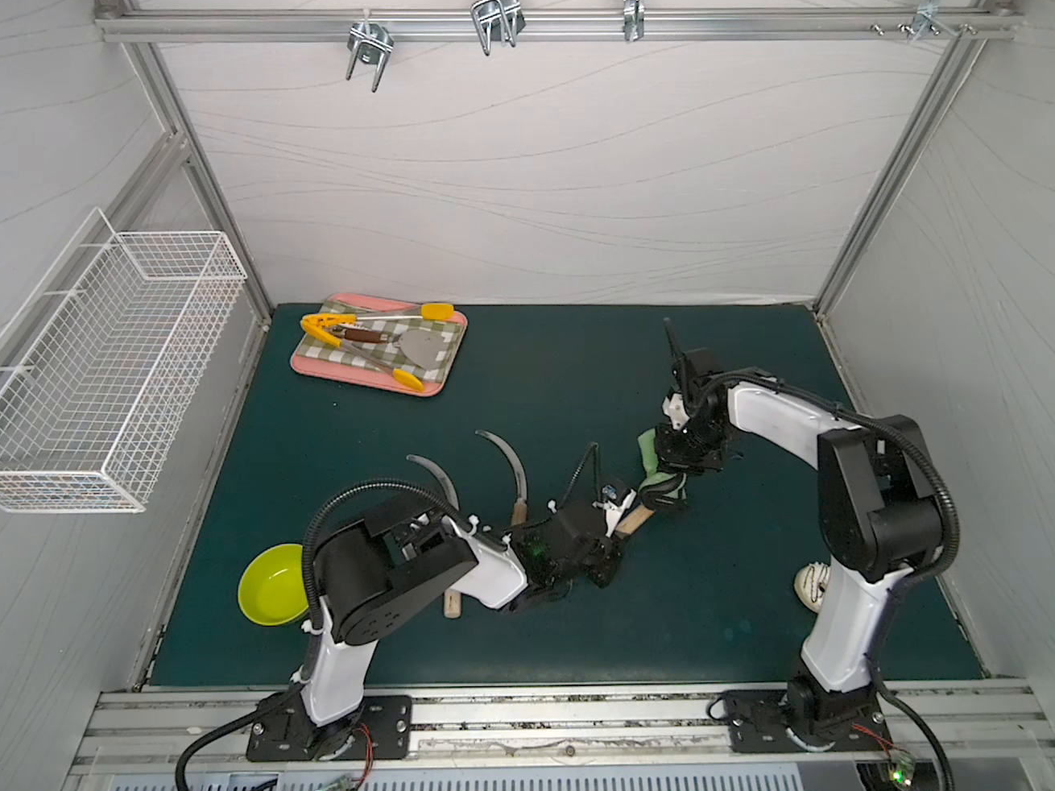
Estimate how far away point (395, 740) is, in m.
0.73
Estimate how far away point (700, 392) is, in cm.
75.6
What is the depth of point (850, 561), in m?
0.54
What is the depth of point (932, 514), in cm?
52.7
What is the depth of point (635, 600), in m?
0.85
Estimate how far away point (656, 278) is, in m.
1.24
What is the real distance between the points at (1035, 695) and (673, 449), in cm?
55.9
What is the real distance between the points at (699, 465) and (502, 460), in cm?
32.3
